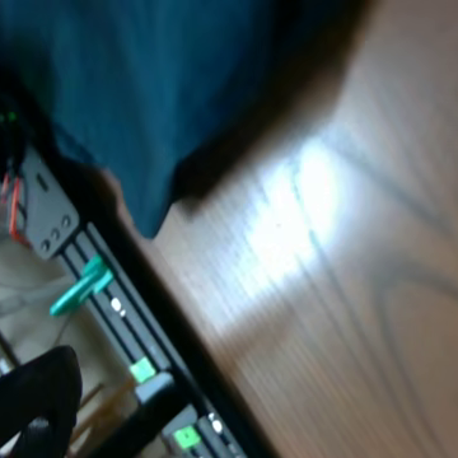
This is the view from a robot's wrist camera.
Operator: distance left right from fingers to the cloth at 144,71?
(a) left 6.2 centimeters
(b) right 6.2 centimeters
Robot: a
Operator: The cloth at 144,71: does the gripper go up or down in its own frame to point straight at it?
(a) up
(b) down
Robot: a
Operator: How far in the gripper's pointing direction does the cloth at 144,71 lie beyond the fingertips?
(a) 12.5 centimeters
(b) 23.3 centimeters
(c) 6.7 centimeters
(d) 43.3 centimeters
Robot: a
